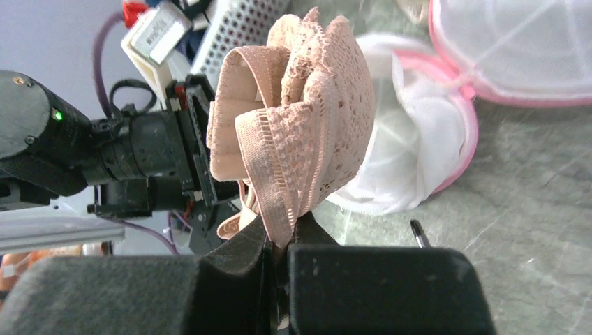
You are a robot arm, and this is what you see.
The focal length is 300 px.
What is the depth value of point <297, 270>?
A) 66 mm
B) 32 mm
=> B)
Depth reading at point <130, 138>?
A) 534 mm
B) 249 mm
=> B)
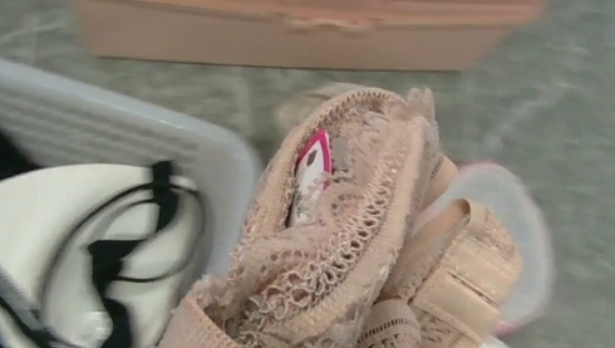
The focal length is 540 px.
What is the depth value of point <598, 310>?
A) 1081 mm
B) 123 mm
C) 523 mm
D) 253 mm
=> C)
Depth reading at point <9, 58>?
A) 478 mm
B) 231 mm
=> A)
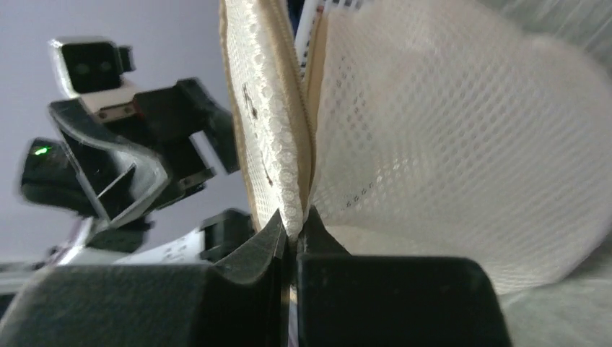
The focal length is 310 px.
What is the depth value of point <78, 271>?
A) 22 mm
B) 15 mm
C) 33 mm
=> C)
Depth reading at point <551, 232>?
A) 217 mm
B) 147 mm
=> B)
